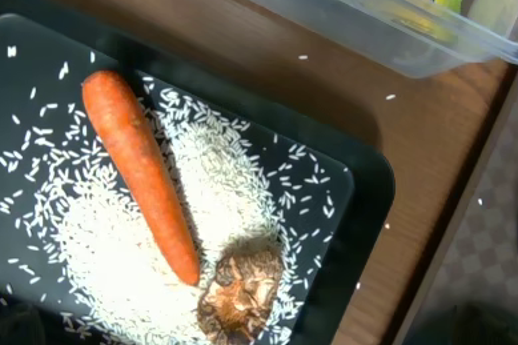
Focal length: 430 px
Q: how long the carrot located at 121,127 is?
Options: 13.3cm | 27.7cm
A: 13.3cm
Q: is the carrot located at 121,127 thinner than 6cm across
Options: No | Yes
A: Yes
